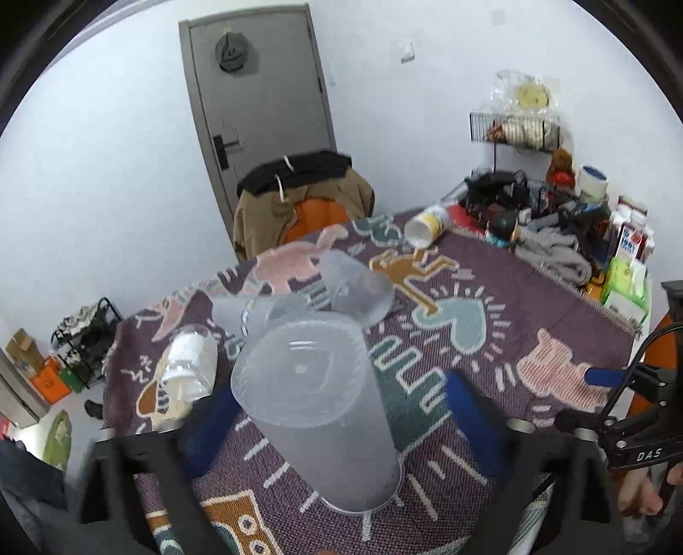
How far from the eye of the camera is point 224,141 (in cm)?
128.8

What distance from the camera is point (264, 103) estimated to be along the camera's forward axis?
127.6 cm

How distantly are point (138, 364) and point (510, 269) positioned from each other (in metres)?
0.687

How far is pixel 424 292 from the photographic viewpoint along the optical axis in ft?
1.330

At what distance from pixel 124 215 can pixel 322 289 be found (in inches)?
62.44

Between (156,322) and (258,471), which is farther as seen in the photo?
(156,322)

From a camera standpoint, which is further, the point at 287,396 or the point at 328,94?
the point at 328,94

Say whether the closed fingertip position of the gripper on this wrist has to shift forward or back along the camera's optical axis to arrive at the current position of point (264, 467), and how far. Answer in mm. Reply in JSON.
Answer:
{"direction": "forward", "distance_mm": 89}

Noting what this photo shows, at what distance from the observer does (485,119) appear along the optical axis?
1.923 feet

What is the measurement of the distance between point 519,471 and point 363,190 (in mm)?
1107

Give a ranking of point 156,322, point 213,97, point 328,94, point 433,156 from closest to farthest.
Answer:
point 156,322 < point 433,156 < point 213,97 < point 328,94

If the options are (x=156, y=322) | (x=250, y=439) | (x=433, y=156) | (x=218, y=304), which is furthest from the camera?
(x=433, y=156)

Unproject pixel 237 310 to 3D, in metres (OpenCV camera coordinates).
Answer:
(-0.143, 0.019, 0.334)

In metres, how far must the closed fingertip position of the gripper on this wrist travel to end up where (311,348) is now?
0.033

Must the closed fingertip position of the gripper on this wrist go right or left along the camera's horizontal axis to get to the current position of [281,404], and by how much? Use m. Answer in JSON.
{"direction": "left", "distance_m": 0.022}

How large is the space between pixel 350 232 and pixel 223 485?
51.4 cm

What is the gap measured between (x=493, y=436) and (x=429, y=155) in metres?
1.207

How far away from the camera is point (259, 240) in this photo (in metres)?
1.012

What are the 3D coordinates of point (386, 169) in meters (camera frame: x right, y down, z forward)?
(0.239, -0.701, 1.321)

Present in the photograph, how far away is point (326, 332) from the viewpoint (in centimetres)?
10.9

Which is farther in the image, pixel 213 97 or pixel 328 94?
pixel 328 94

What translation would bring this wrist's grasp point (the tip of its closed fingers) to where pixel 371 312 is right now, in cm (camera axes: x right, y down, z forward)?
(3.8, -1.3, 22.7)

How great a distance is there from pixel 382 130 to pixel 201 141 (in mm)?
1062

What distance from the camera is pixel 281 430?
8.4cm

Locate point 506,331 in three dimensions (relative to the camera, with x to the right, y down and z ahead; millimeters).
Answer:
(221, 48, 305)

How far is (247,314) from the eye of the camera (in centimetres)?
31.8

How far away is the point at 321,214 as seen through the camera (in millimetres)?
1092
